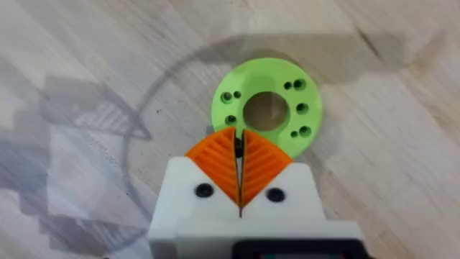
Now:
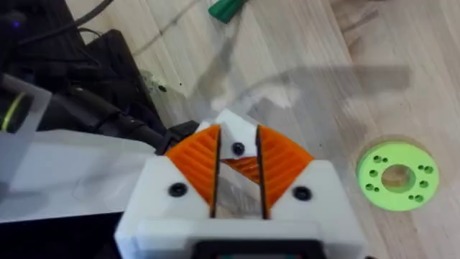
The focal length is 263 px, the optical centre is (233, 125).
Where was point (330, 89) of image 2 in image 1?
[127, 22]
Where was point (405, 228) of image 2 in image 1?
[312, 178]
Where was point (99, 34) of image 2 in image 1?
out of view
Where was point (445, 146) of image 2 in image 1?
[312, 43]
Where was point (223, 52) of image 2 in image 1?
out of view
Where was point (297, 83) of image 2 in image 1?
[79, 32]
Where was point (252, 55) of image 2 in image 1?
out of view
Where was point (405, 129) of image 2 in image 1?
[251, 40]
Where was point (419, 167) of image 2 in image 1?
[286, 86]
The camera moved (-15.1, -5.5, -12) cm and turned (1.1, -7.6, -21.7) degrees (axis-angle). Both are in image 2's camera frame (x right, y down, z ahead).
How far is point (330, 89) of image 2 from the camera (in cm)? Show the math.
Match in image 1: (127, 22)
Lens distortion: small
Without the rotation = (127, 22) rotated by (-1.1, 7.6, 21.7) degrees = (208, 7)
Shift in x = 208 − 330 = -122 px
Pixels from centre = 208 − 233 = -25 px
Depth = (focal length × move right − pixels from centre × move ahead) / shift = (263 × (-15.1) − (-25) × (-12)) / (-122) = (-3971.3 − 300) / (-122) = -4271.3 / (-122) = 35.0 cm
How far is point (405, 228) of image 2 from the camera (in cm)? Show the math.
Match in image 1: (312, 178)
Lens distortion: small
Without the rotation = (312, 178) rotated by (-1.1, 7.6, 21.7) degrees = (323, 219)
Shift in x = 323 − 405 = -82 px
Pixels from centre = 323 − 233 = 90 px
Depth = (focal length × move right − pixels from centre × move ahead) / shift = (263 × (-15.1) − 90 × (-12)) / (-82) = (-3971.3 − (-1080)) / (-82) = -2891.3 / (-82) = 35.3 cm
